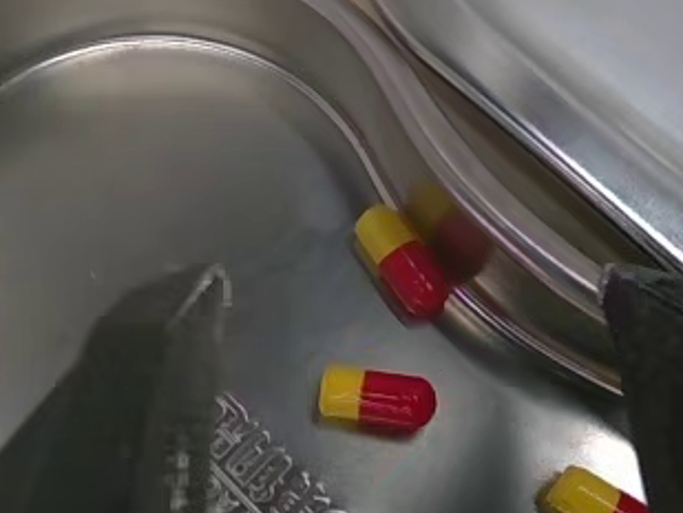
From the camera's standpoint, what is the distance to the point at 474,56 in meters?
0.130

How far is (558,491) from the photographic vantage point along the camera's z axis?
125mm

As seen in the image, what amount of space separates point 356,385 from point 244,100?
57 millimetres

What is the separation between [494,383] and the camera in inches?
5.48

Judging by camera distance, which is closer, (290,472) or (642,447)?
(642,447)

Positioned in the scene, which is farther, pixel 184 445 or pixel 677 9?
pixel 677 9

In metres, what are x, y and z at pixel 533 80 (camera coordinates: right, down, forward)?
(0.029, -0.026, 0.128)

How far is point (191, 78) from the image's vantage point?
15.6 cm

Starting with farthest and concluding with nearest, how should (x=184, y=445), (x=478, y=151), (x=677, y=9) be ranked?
(x=677, y=9) → (x=478, y=151) → (x=184, y=445)

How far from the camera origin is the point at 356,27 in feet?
0.437

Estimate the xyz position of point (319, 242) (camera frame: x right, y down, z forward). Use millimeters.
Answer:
(-4, -3, 150)

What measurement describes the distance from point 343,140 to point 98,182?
0.044m

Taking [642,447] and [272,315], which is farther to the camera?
[272,315]

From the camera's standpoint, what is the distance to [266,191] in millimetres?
153

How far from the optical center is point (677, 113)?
152 millimetres

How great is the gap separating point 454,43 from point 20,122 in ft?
0.259

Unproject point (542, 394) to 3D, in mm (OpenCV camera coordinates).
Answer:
(31, 21, 136)

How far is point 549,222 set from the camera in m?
0.127

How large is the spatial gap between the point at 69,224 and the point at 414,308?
6.2 centimetres

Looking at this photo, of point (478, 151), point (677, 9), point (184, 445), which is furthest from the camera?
point (677, 9)

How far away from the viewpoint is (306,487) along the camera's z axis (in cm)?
13.3

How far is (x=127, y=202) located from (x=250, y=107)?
28mm

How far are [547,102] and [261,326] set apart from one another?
5.7 centimetres
